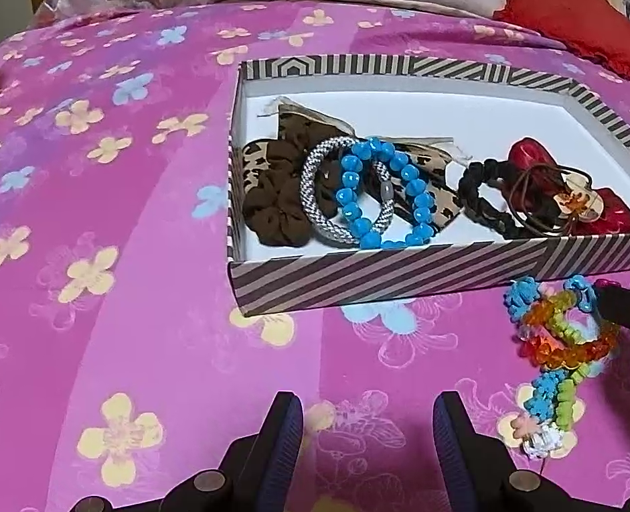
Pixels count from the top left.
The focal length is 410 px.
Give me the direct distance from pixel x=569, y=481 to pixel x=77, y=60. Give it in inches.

They're about 26.2 in apart.

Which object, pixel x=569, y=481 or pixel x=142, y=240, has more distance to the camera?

My answer is pixel x=142, y=240.

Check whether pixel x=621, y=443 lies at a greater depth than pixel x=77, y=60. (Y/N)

N

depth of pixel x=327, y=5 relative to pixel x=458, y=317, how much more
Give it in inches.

Roughly 15.5 in farther from the camera.

